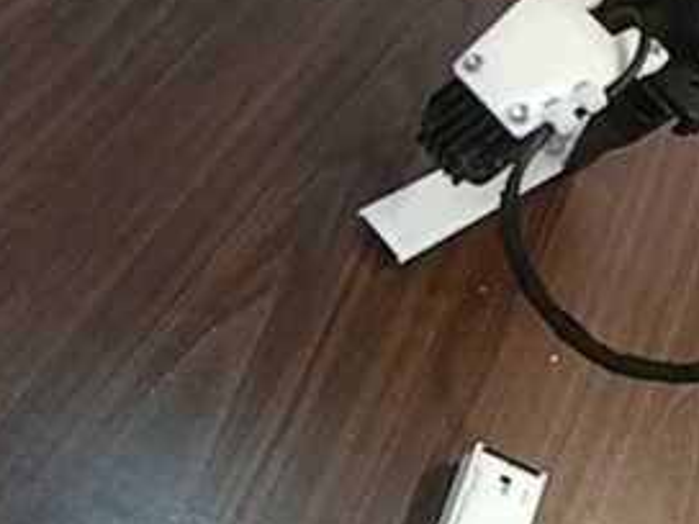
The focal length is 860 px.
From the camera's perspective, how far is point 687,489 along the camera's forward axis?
1.127 feet

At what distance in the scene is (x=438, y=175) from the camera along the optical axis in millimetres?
387

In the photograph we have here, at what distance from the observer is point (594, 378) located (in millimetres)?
361

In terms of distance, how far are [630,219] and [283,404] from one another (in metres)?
0.202

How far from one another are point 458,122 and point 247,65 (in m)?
0.144

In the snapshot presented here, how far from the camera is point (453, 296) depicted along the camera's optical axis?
1.200ft

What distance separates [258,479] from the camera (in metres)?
0.306

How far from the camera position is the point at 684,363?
377 millimetres

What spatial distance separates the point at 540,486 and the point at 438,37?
0.249 meters

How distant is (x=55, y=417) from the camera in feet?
0.984

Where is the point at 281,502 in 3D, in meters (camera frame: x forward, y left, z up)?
(0.303, 0.024, -0.086)

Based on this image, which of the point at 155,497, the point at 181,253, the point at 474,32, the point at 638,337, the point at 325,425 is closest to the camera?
the point at 155,497

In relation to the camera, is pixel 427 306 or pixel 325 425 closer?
pixel 325 425

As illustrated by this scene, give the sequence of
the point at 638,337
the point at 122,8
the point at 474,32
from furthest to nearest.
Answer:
1. the point at 474,32
2. the point at 122,8
3. the point at 638,337

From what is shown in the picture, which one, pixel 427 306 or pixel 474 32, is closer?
pixel 427 306

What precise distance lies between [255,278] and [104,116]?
0.106 meters

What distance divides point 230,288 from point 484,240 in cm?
11.8

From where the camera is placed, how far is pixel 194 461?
0.996 feet

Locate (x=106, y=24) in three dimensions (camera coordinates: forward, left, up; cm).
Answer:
(40.6, 11.8, 11.9)

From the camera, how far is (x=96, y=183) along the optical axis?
356mm

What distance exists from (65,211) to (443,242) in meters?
0.162

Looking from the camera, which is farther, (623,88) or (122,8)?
(122,8)

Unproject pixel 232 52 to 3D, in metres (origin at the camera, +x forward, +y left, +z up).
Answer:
(0.412, 0.056, 0.103)
